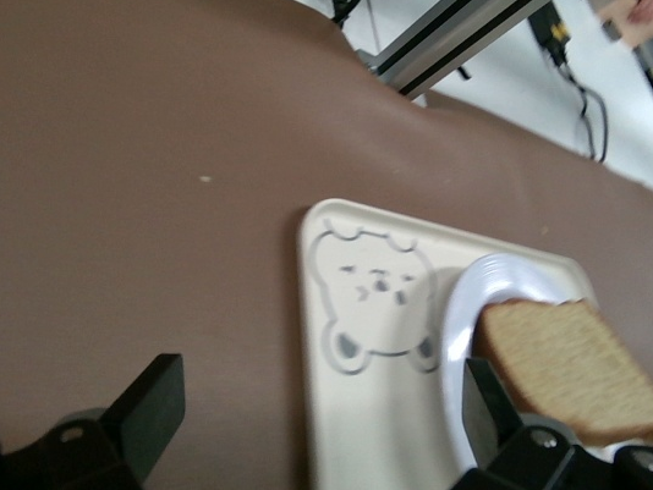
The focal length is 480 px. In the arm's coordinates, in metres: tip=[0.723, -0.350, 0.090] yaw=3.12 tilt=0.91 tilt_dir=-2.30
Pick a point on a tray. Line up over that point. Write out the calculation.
Tray: pixel (376, 431)
Going straight down, the gripper lands at: (209, 415)
Gap right in the image ≈ 0.104 m
Gap up in the image ≈ -0.002 m
Image right, in the arm's axes = (cos(yaw), sin(yaw)) = (cos(3.12), sin(3.12)) = (-1.000, 0.022)
Image up, in the arm's axes = (-sin(yaw), cos(yaw)) = (-0.022, -1.000)
Move = gap right × image right + gap up × image up = 0.104 × (-1.000, 0.022) + (-0.002) × (-0.022, -1.000) = (-0.104, 0.004) m
Target = tip + move = (0.723, -0.350) + (-0.104, 0.004) = (0.619, -0.346) m
Distance to move = √((-0.104)² + 0.004²) = 0.104 m
Lined up before the move (within 0.02 m)? 0.104 ≥ 0.02, so no
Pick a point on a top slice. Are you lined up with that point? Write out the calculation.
Top slice: pixel (577, 370)
Going straight down, the gripper lands at: (209, 415)
Gap right in the image ≈ 0.241 m
Gap up in the image ≈ 0.040 m
Image right, in the arm's axes = (cos(yaw), sin(yaw)) = (cos(3.12), sin(3.12)) = (-1.000, 0.022)
Image up, in the arm's axes = (-sin(yaw), cos(yaw)) = (-0.022, -1.000)
Move = gap right × image right + gap up × image up = 0.241 × (-1.000, 0.022) + 0.040 × (-0.022, -1.000) = (-0.242, -0.035) m
Target = tip + move = (0.723, -0.350) + (-0.242, -0.035) = (0.481, -0.385) m
Distance to move = √((-0.242)² + (-0.035)²) = 0.245 m
Lined up (within 0.02 m)? 0.245 ≥ 0.02, so no
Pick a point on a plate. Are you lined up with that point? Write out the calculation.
Plate: pixel (460, 323)
Going straight down, the gripper lands at: (209, 415)
Gap right in the image ≈ 0.154 m
Gap up in the image ≈ 0.065 m
Image right, in the arm's axes = (cos(yaw), sin(yaw)) = (cos(3.12), sin(3.12)) = (-1.000, 0.022)
Image up, in the arm's axes = (-sin(yaw), cos(yaw)) = (-0.022, -1.000)
Move = gap right × image right + gap up × image up = 0.154 × (-1.000, 0.022) + 0.065 × (-0.022, -1.000) = (-0.155, -0.062) m
Target = tip + move = (0.723, -0.350) + (-0.155, -0.062) = (0.568, -0.412) m
Distance to move = √((-0.155)² + (-0.062)²) = 0.167 m
Lined up (within 0.02 m)? 0.167 ≥ 0.02, so no
